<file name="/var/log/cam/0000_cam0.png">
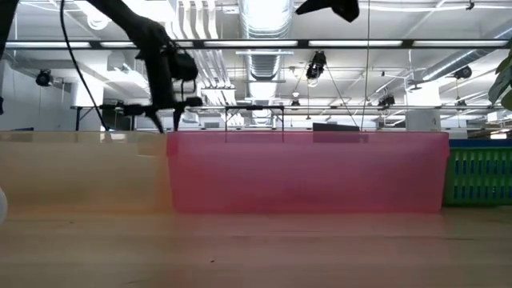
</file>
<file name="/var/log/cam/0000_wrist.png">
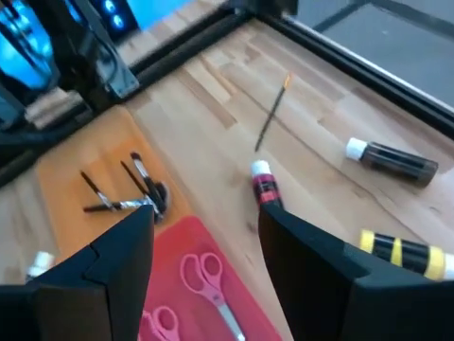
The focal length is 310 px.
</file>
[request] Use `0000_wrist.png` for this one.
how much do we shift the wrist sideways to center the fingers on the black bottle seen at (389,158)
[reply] Right 0.244 metres.
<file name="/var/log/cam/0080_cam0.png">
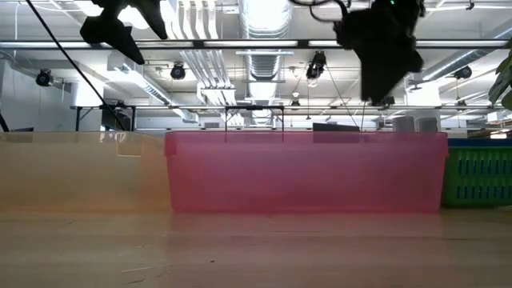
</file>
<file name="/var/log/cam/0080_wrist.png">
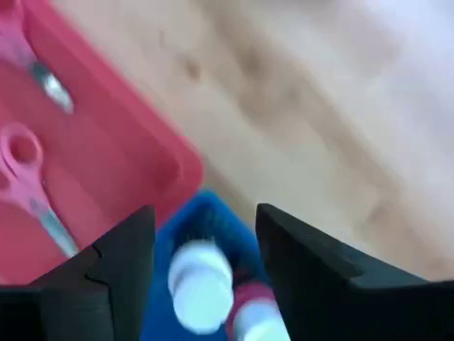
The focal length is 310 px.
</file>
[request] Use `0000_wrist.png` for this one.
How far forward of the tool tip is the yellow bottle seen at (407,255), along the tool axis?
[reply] 0.172 metres.
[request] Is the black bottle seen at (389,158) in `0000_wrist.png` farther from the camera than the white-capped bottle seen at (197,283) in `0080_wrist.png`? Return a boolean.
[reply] True
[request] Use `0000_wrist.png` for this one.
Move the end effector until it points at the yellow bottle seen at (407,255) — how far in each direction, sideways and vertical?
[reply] Right 0.225 metres, down 0.141 metres.
